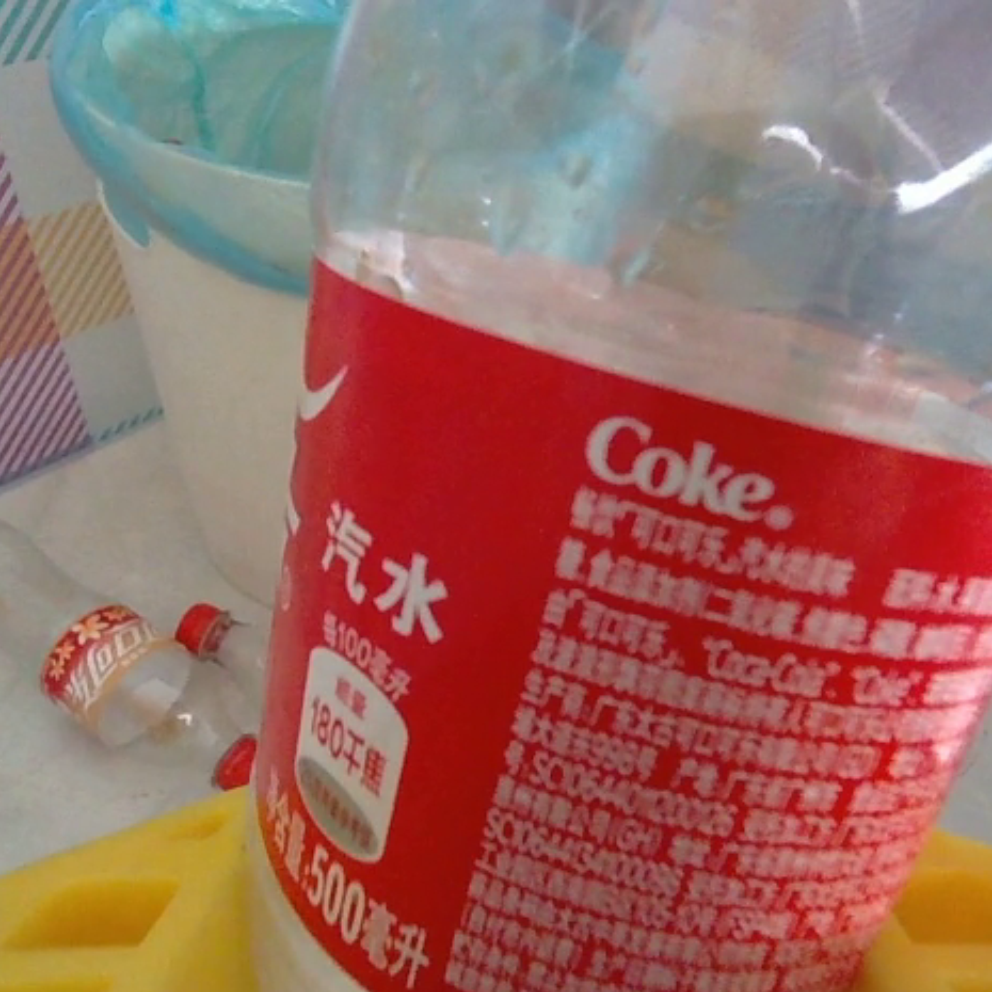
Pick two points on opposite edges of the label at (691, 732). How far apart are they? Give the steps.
True size ≈ 5.0 cm
Edge pixels: (276, 617), (940, 802)
Apparent size = √((940 - 276)² + (802 - 617)²) = 689 px
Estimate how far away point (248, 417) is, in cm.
41.1
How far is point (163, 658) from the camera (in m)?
0.444
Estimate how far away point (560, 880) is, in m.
0.051
